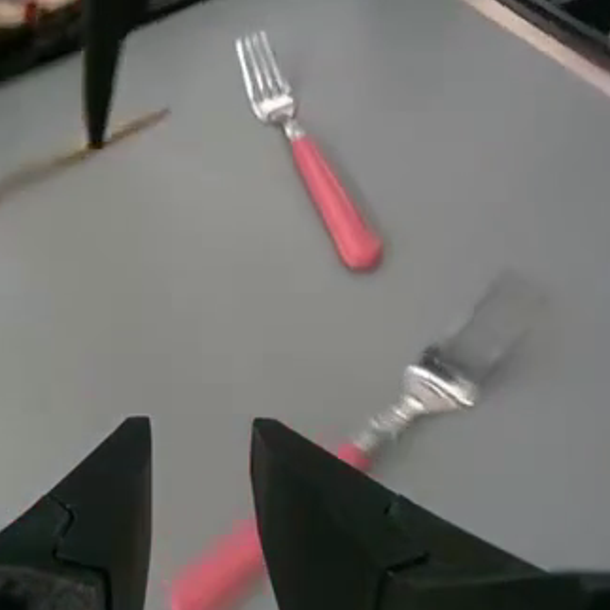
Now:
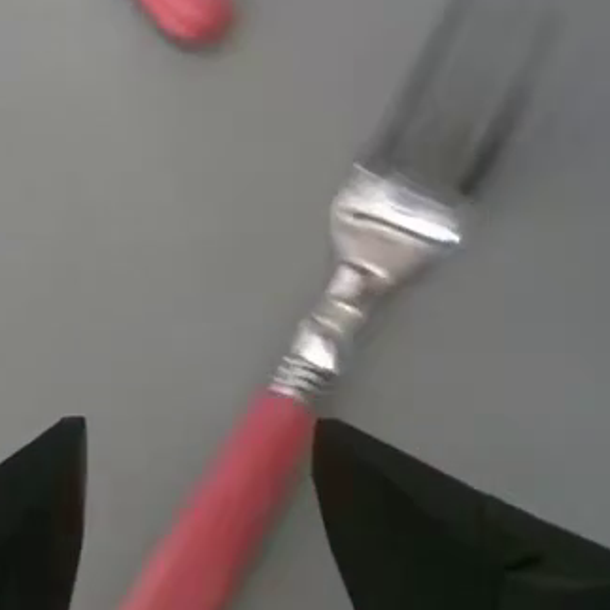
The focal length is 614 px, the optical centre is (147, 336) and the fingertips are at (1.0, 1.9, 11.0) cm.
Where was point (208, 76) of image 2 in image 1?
[359, 288]
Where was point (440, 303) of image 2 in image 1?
[452, 432]
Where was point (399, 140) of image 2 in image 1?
[454, 346]
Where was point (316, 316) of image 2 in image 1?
[380, 417]
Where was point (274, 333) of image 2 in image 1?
[353, 422]
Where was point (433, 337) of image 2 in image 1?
[443, 448]
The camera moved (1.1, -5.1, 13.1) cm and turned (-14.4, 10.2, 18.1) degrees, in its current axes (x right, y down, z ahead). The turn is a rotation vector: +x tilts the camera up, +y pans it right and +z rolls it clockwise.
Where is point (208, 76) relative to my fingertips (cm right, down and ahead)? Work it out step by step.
Same point in image 1: (359, 288)
Lens distortion: small
Corrected for the turn = (359, 288) rotated by (14.4, -10.2, -18.1) degrees = (203, 84)
Disparity in y = 84 − 76 = 8 px, too small to triangulate
Depth ≈ 16.4 cm
Right of the camera = (x − centre x) × depth / focal length = (208 − 147) × 16.4 / 614 = 1.6 cm
Down from the camera = (y − centre y) × depth / focal length = (76 − 336) × 16.4 / 614 = -6.9 cm
From the fingertips = (right, down, depth) − fingertips = (1.6, -6.9, 16.4) − (1.0, 1.9, 11.0) = (0.6, -8.8, 5.4) cm
Between the fingers? no
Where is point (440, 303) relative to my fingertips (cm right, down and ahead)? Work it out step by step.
Same point in image 1: (452, 432)
Lens distortion: small
Corrected for the turn = (452, 432) rotated by (14.4, -10.2, -18.1) degrees = (319, 200)
Disparity in x = 319 − 440 = -121 px
Pixels from centre = 319 − 147 = 172 px
Depth = (focal length × move right − pixels from centre × move ahead) / disparity = (614 × 1.1 − 172 × 13.1) / (-121) = (675.4 − 2253.2) / (-121) = -1577.8 / (-121) = 13.0 cm
Right of the camera = (x − centre x) × depth / focal length = (440 − 147) × 13.0 / 614 = 6.2 cm
Down from the camera = (y − centre y) × depth / focal length = (303 − 336) × 13.0 / 614 = -0.7 cm
From the fingertips = (right, down, depth) − fingertips = (6.2, -0.7, 13.0) − (1.0, 1.9, 11.0) = (5.2, -2.6, 2.0) cm
Between the fingers? no
